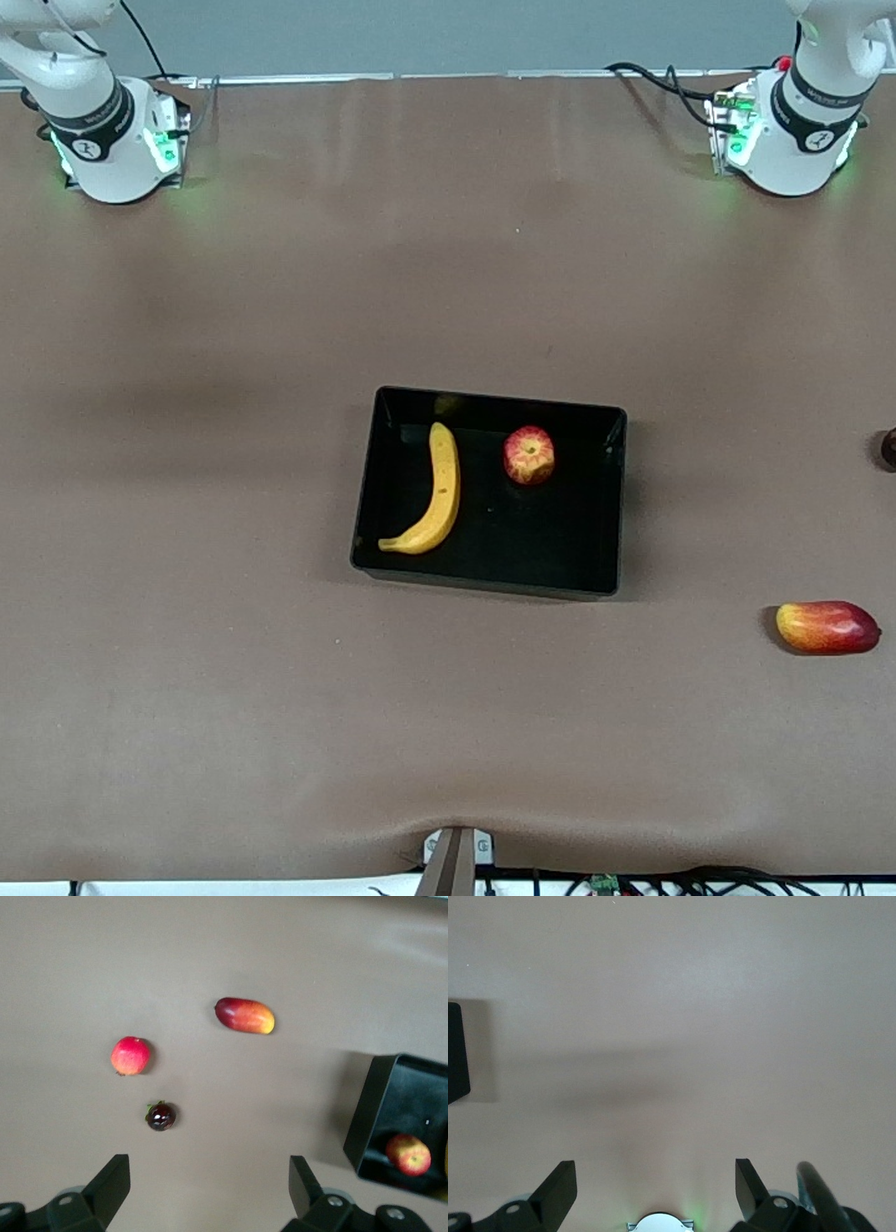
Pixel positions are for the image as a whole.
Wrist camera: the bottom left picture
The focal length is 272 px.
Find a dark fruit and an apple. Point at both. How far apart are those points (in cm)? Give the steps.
Dark fruit: pixel (161, 1116), depth ≈ 56.3 cm
Apple: pixel (409, 1154), depth ≈ 51.3 cm
Gap across the image ≈ 48.8 cm
Depth gap = 56.3 − 51.3 = 5.0 cm
Straight-line distance = √(gap across the image² + depth gap²) = √(48.8² + 5.0²) = 49.1 cm
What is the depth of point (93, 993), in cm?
59.4
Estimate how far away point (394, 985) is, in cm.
54.7
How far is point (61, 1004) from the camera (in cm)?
60.2
